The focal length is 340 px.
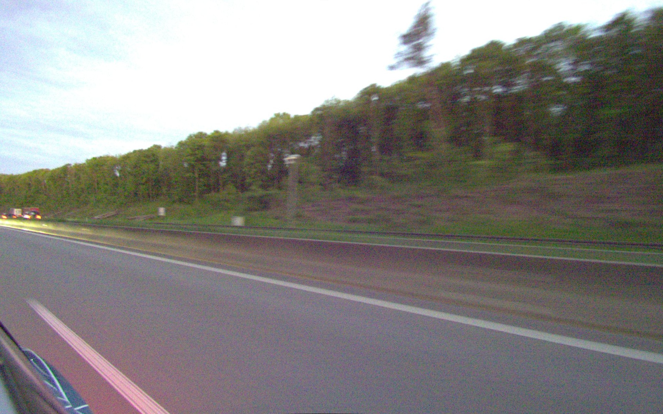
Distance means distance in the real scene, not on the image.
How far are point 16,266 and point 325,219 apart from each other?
1229 inches

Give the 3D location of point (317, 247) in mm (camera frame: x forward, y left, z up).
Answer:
(7522, 191, -892)

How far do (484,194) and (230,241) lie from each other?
28.4m

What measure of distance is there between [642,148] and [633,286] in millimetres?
65308

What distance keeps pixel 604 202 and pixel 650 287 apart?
88.5 feet

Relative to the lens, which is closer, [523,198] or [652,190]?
[652,190]

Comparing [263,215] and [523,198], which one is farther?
[263,215]

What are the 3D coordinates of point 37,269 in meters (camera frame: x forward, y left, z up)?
(9.13, 7.67, -1.65)

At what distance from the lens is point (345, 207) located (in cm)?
4055

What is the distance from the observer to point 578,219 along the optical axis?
24.4 metres

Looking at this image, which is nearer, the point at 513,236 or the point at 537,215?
the point at 513,236

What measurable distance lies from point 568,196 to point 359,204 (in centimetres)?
1954

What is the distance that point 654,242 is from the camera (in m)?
19.5

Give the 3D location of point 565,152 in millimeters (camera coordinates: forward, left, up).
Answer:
(59036, -41031, 8940)

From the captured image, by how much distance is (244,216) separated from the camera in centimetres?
5083

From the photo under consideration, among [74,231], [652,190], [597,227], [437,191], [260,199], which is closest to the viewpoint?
[74,231]

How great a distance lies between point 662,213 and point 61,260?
31605 mm

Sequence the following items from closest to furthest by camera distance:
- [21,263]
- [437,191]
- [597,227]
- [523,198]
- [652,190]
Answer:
[21,263]
[597,227]
[652,190]
[523,198]
[437,191]

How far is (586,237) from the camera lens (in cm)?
2184

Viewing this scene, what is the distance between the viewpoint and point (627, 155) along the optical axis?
53573mm

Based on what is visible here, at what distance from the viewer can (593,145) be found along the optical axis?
178 ft

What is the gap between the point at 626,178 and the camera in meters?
26.3

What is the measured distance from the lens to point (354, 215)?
37.9 m
